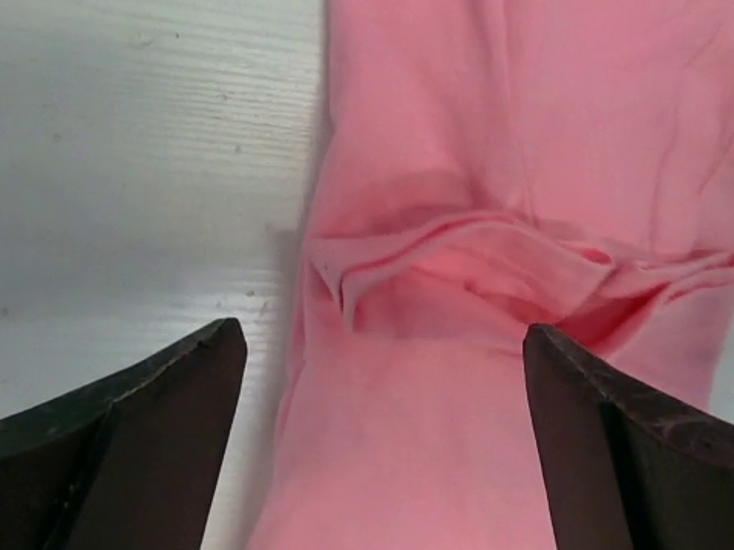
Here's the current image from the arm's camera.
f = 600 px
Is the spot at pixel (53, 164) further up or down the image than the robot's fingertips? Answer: Up
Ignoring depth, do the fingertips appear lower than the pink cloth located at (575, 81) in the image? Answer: Yes
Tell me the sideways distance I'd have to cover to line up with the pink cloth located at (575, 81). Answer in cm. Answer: Right by 7 cm
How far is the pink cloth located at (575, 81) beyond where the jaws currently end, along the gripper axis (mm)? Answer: 127 mm
